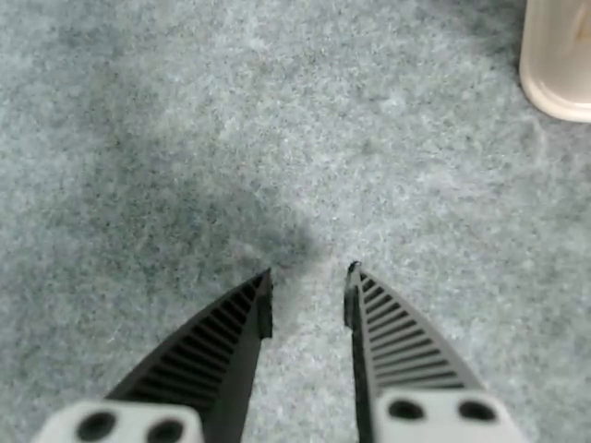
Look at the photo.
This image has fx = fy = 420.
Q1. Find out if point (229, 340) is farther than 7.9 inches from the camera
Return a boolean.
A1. False

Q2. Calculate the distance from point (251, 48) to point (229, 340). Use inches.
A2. Around 4.4 inches

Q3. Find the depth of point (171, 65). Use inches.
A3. Around 6.4 inches

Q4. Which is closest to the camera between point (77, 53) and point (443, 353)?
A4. Point (443, 353)

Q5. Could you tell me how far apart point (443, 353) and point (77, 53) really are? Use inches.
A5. Around 6.9 inches

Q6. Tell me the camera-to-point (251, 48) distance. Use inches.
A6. Around 6.3 inches

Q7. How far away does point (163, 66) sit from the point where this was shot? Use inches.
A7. Around 6.5 inches

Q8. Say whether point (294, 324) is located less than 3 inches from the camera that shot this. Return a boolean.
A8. False

